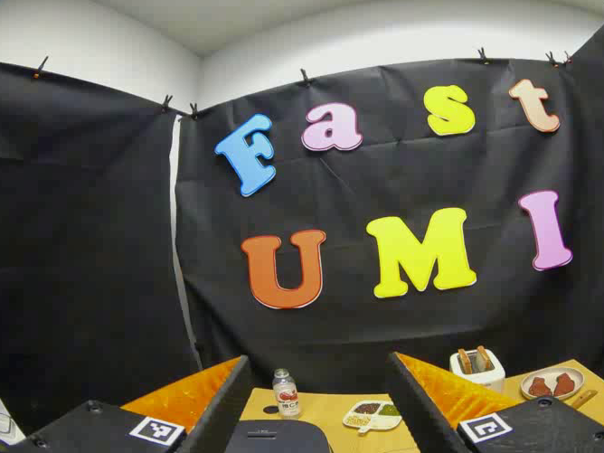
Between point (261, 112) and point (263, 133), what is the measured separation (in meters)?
0.122

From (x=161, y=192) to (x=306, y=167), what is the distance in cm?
61.0

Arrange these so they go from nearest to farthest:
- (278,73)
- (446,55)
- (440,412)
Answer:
(440,412)
(446,55)
(278,73)

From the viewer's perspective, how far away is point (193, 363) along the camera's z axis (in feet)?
3.441

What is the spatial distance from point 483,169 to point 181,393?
3.288ft

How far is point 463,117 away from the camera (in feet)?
2.790

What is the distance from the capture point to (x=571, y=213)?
25.49 inches

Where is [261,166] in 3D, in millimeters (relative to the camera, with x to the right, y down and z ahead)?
(-161, -268, 1115)

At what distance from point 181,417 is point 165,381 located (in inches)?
45.03

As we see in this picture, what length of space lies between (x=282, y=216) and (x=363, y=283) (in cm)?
40.0

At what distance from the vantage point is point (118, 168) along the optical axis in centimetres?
91.9

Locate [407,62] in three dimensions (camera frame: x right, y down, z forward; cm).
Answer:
(41.7, -77.4, 95.6)

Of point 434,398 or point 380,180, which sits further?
point 380,180

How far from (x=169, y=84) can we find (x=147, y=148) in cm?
90.3

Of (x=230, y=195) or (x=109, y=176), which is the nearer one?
(x=109, y=176)

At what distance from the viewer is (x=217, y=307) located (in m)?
1.023

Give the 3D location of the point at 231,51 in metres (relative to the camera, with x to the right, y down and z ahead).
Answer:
(-0.552, -1.468, 1.721)

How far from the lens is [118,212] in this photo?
2.993 ft

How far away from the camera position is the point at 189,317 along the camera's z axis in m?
1.106

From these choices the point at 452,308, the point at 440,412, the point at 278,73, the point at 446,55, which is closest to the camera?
the point at 440,412

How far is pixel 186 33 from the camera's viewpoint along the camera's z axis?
5.132 ft

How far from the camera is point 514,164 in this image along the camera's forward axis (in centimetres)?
75.0

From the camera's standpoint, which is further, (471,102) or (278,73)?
(278,73)
